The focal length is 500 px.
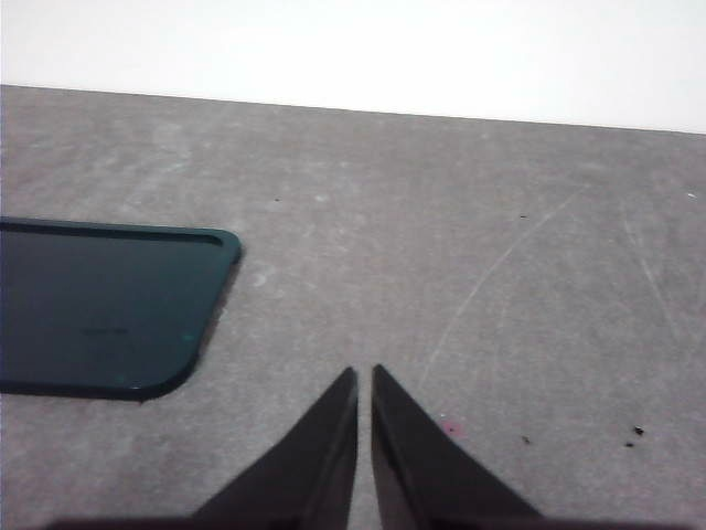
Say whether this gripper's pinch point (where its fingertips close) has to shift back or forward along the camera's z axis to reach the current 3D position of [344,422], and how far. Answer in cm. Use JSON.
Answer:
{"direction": "back", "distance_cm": 2.9}

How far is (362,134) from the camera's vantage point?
608 mm

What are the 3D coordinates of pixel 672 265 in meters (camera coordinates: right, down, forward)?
(0.247, 0.002, 0.398)

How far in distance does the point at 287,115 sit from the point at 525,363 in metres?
0.474

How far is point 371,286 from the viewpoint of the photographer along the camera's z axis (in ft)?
1.143

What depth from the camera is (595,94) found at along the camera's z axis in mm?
662

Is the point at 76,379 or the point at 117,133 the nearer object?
the point at 76,379

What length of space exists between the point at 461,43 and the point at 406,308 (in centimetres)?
43.9

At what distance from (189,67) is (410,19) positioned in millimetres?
291

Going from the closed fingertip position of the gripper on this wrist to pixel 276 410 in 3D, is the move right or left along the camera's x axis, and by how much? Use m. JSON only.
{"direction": "left", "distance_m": 0.045}

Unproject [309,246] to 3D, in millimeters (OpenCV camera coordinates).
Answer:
(-41, -13, 386)

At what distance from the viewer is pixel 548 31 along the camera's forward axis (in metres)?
0.620

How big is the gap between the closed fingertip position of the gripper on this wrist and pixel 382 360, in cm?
16.9

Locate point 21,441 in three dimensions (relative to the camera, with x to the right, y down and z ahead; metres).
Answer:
(-0.158, 0.082, 0.231)

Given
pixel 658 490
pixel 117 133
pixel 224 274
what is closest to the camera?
pixel 658 490

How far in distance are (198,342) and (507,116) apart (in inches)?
21.69

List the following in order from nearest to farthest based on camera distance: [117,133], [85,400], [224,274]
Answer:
[85,400] → [224,274] → [117,133]

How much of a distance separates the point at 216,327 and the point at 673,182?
1.653ft

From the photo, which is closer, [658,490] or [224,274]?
[658,490]

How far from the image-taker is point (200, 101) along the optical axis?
672mm

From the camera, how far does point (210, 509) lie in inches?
2.70

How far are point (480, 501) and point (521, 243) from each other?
0.365 meters

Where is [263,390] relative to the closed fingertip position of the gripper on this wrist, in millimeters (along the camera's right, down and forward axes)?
(-54, 38, 142)

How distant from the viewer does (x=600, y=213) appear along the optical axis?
467 mm

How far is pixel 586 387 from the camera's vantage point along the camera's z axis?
0.926ft

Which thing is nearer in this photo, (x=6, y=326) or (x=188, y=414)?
(x=188, y=414)

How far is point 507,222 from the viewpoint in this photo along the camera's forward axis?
0.440 m
